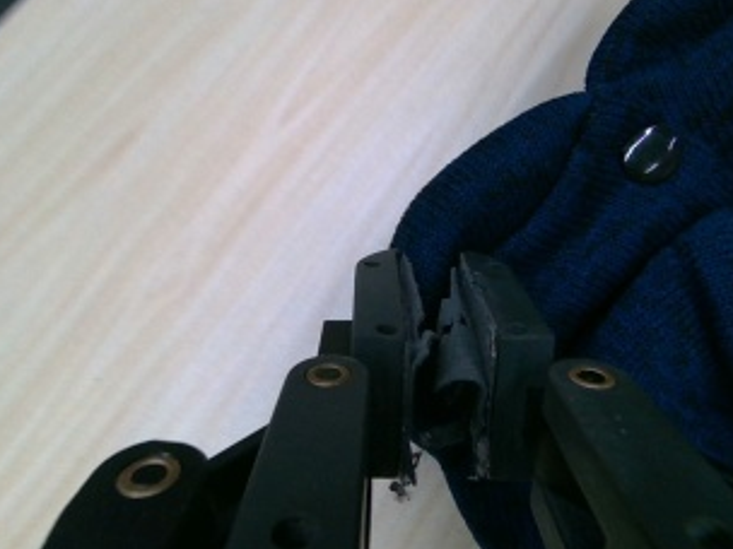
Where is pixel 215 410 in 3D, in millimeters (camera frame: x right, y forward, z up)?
(-51, 180, -46)

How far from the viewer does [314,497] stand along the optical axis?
0.174ft

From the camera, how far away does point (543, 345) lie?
3.03 inches

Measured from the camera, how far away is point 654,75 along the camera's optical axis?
9.7 cm

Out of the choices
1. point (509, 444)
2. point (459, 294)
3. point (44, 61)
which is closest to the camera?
point (509, 444)

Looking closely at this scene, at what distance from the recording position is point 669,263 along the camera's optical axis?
0.10 meters

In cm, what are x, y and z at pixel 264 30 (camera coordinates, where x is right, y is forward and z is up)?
(-4.5, 22.8, 10.7)

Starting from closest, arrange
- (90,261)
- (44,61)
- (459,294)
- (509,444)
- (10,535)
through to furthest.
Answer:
1. (509,444)
2. (459,294)
3. (10,535)
4. (90,261)
5. (44,61)

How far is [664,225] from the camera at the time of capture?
98 millimetres

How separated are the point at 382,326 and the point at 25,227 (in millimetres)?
203

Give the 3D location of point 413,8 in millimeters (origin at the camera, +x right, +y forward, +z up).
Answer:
(20, 215, 110)

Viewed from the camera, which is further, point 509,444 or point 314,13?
point 314,13

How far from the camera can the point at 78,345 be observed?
20.0 cm

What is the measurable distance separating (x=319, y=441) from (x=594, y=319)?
0.236 ft

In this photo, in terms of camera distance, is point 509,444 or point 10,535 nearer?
point 509,444

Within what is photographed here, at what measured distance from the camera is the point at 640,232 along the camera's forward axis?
9.9 centimetres

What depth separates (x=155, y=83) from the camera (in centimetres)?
23.2

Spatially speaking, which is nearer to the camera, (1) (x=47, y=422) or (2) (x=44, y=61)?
(1) (x=47, y=422)

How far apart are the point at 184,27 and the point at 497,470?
237mm

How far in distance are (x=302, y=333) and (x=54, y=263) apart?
0.365ft

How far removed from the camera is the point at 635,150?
9.6 centimetres

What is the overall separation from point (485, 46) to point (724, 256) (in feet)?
0.46

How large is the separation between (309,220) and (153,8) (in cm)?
14.2
